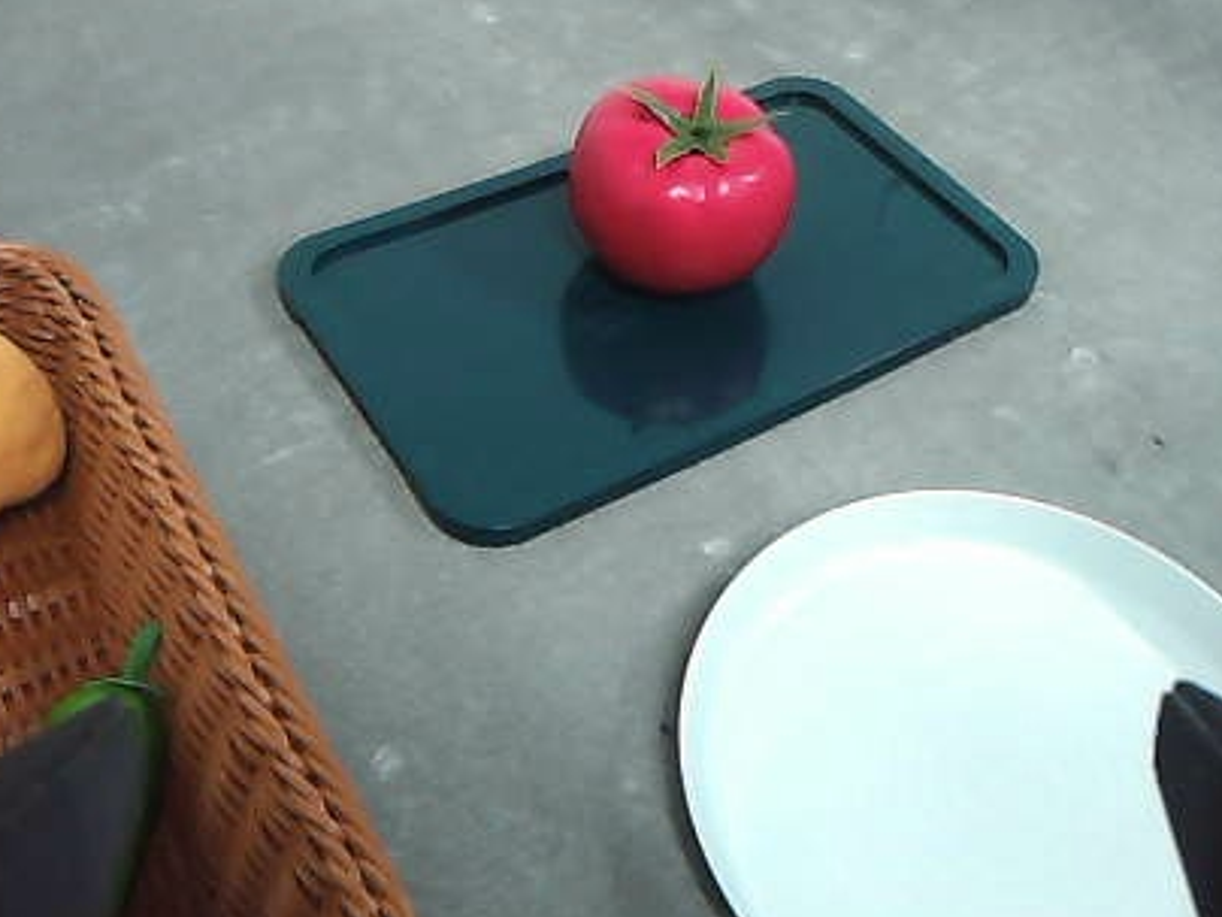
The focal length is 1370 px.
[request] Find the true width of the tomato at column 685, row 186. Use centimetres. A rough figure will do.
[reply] 8 cm
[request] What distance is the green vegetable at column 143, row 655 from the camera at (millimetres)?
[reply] 360 mm or so.
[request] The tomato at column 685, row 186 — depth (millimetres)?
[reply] Close to 481 mm.
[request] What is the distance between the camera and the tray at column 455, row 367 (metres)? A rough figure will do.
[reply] Estimated at 0.49 m.
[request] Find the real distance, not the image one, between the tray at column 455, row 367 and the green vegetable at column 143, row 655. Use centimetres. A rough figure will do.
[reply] roughly 16 cm
